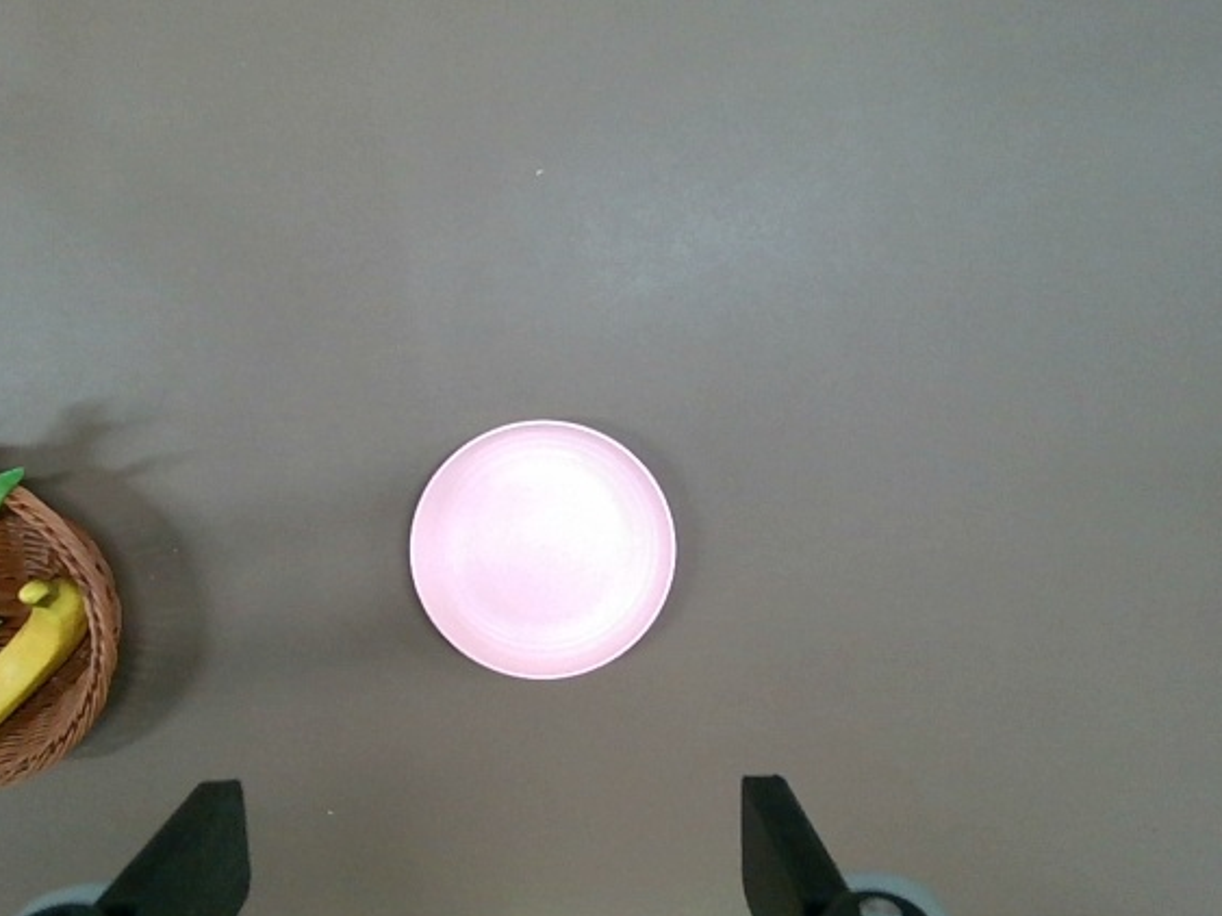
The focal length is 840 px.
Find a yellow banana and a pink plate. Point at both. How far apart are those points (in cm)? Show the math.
Yellow banana: pixel (55, 626), depth ≈ 59.9 cm
Pink plate: pixel (541, 537), depth ≈ 63.7 cm
Offset across the image ≈ 35.5 cm
Depth offset = 63.7 - 59.9 = 3.8 cm
Straight-line distance = sqrt(offset across the image^2 + depth offset^2) = sqrt(35.5^2 + 3.8^2) = 35.7 cm
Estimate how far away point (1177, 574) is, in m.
0.650
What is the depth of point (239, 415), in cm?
63.1
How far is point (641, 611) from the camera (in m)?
0.637
